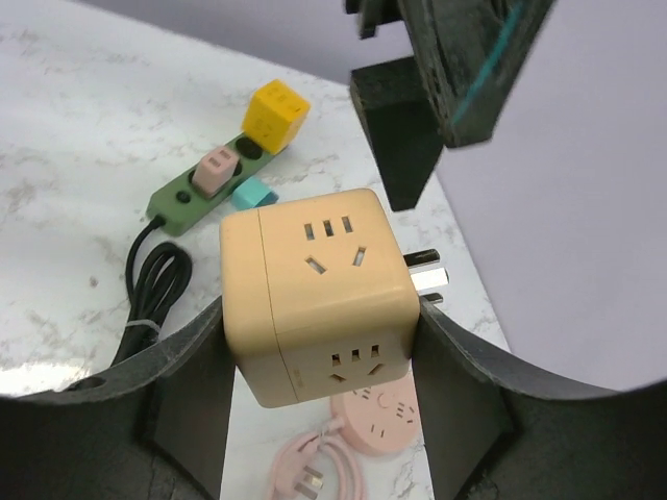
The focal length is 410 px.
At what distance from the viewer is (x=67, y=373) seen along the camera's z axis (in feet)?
1.097

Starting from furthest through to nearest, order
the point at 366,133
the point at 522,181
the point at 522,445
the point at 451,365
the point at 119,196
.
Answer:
1. the point at 522,181
2. the point at 119,196
3. the point at 366,133
4. the point at 451,365
5. the point at 522,445

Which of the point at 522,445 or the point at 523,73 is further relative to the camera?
the point at 523,73

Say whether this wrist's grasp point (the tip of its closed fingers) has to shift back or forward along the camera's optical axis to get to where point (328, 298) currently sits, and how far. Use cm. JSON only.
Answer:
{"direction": "back", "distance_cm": 3.1}

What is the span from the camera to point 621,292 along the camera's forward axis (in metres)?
0.508

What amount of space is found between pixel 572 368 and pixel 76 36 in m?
0.788

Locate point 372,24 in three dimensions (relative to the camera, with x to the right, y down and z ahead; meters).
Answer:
(0.019, -0.103, 0.183)

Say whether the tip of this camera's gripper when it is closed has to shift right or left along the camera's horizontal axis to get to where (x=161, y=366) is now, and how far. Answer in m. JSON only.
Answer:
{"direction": "left", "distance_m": 0.034}

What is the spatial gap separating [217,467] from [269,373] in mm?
29

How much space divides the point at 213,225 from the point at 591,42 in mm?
560

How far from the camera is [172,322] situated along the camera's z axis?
0.398 metres

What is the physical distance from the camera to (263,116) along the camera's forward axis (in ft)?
1.652

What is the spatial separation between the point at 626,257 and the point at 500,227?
7.40 inches

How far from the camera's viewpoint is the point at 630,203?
0.504 meters

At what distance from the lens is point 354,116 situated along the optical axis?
741 mm

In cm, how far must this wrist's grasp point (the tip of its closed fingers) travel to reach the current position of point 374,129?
10.1

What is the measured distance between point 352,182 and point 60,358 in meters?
0.447

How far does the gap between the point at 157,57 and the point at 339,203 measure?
555mm

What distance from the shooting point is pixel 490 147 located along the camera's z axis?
0.684 meters

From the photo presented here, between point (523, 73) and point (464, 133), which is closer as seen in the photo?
point (464, 133)

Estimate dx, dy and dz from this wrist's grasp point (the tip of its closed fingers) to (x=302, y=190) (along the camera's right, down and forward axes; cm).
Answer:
(-3.9, -10.7, 43.1)

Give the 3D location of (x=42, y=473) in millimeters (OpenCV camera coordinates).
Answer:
(-36, 28, 50)

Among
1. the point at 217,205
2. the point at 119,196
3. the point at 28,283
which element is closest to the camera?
the point at 28,283

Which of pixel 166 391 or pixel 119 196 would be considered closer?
pixel 166 391

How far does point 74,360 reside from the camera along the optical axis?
1.120 feet

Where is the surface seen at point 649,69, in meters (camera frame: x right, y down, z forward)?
(0.388, -0.222, 0.492)

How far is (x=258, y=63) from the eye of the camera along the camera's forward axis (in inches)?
26.75
